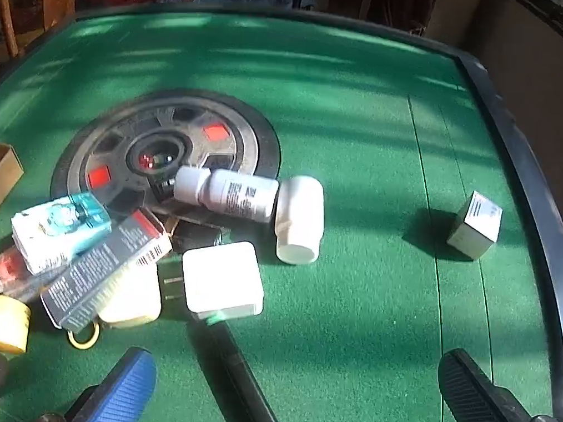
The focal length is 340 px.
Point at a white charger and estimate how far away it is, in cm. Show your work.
Location: (220, 278)
Edge pixels: (184, 288), (260, 276)
Apparent size = √((260 − 184)² + (288 − 276)²) = 77 px
Physical size ≈ 5.1 cm
Depth = focal length × physical size ÷ apparent size = 340 × 5.1 ÷ 77 = 22.5 cm
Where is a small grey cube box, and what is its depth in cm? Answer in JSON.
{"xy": [476, 225], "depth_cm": 25.9}
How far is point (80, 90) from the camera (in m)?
0.353
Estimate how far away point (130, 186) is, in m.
0.277
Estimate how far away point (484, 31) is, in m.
1.350
